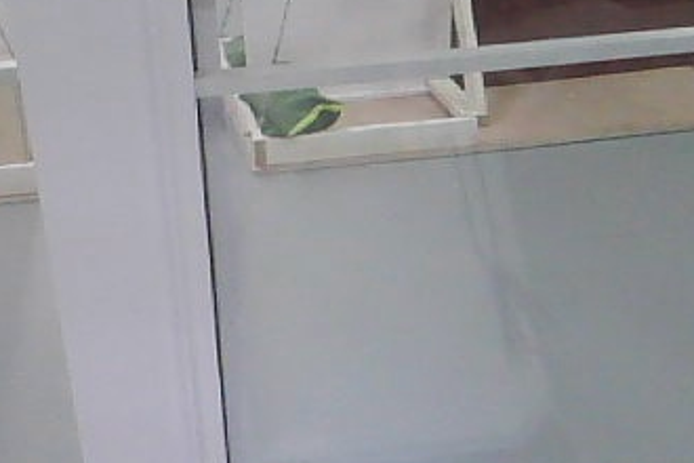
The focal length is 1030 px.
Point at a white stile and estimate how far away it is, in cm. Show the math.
Location: (110, 230)
Edge pixels: (46, 225), (205, 208)
Apparent size = sqrt((205 - 46)**2 + (225 - 208)**2) = 160 px
Actual size ~ 7.6 cm
Depth = focal length * actual size / apparent size = 1030 * 7.6 / 160 = 48.9 cm
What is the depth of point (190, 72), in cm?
47.6
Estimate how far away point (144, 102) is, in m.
0.476
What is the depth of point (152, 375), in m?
0.547
